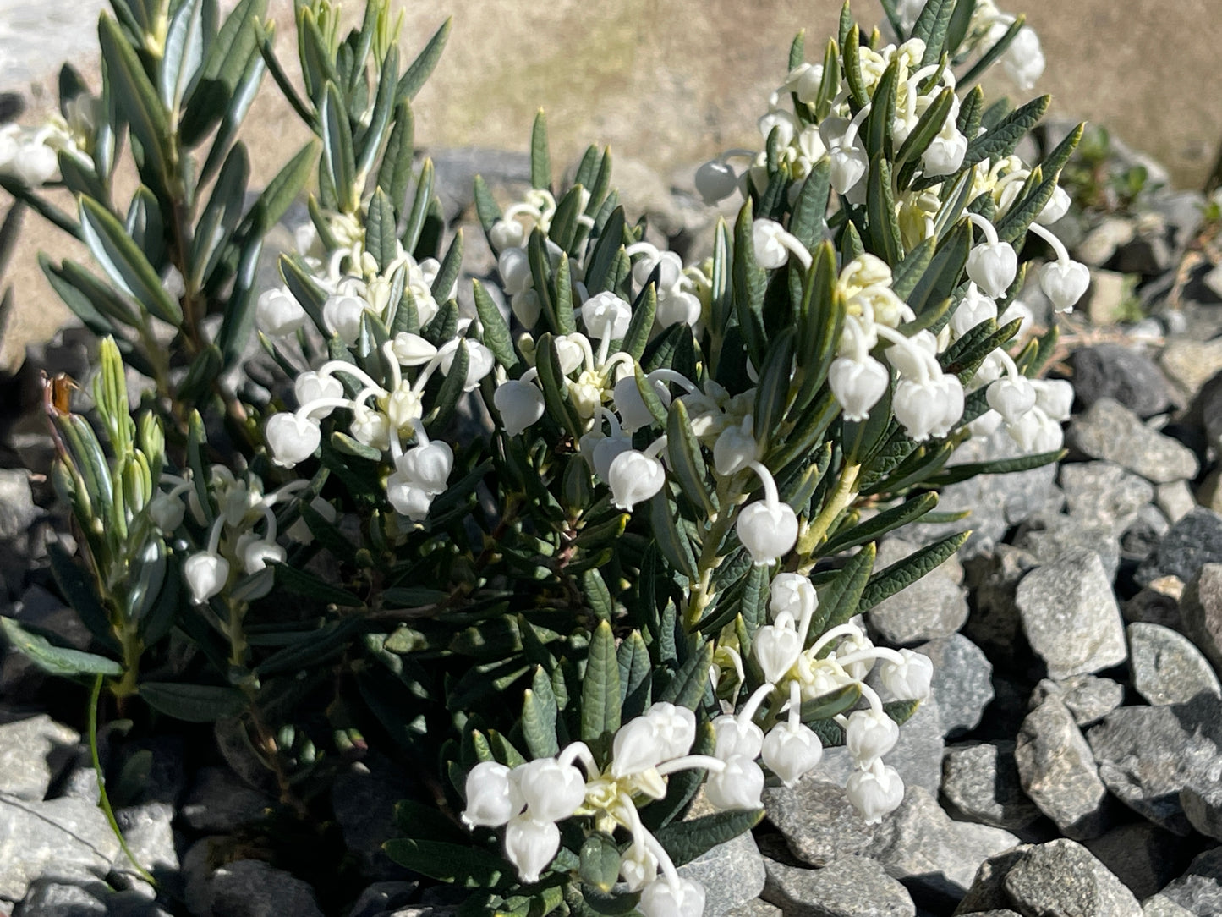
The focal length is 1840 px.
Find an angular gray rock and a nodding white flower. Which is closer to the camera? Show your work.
Angular gray rock: at (1060, 771), depth ≈ 24.8 cm
Nodding white flower: at (549, 788), depth ≈ 17.2 cm
Comparison: 17.2 < 24.8
Closer to the camera: nodding white flower
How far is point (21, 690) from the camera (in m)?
0.253
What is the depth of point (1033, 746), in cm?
25.0
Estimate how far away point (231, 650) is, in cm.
23.0
